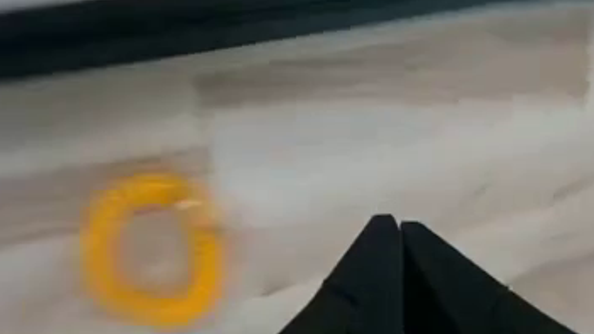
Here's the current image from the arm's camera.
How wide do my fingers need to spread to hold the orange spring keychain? Roughly 0.055 m.
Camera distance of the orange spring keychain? Roughly 0.224 m.
